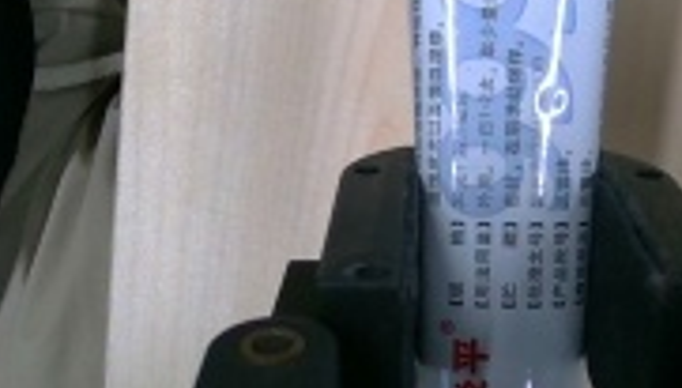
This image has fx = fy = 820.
I need to know: is point (536, 43) nearer the camera than point (295, 224) is?
(a) Yes
(b) No
Answer:
a
Looking at this photo, what's the depth of point (540, 182)?
(a) 0.759 metres
(b) 0.089 metres
(c) 0.182 metres
(d) 0.372 metres
Answer:
b
I want to know how far point (261, 54) is from the camera.
(a) 0.356 metres
(b) 0.605 metres
(c) 0.209 metres
Answer:
c
How far is point (295, 224) to point (224, 291)?
(a) 0.015 metres
(b) 0.026 metres
Answer:
b
What's the depth of point (310, 209) in this frame?
(a) 0.343 metres
(b) 0.214 metres
Answer:
b
How far into the scene is point (224, 291), counting from the camera?
(a) 0.220 metres
(b) 0.960 metres
(c) 0.360 metres
(d) 0.588 metres
Answer:
a
